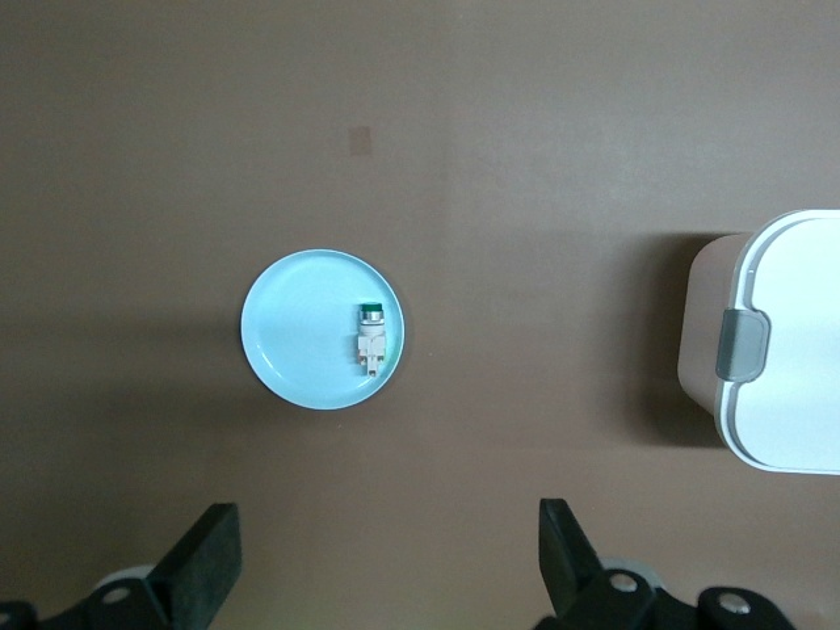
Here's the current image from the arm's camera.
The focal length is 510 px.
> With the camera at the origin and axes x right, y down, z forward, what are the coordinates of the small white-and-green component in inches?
[-2.4, 1.0, 22.1]
